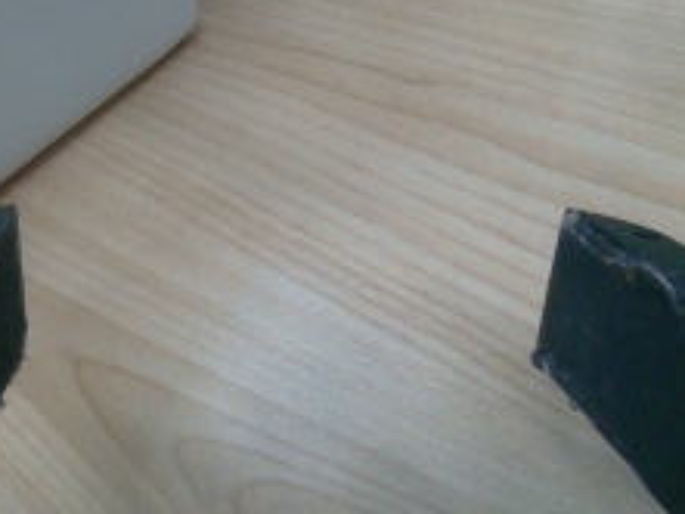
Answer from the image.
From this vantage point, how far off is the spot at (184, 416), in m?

Roughly 0.134 m.

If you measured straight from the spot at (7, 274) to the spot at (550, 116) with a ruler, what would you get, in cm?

roughly 15.6 cm

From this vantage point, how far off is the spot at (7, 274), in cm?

Roughly 8.4 cm.

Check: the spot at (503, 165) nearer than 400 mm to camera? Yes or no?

Yes

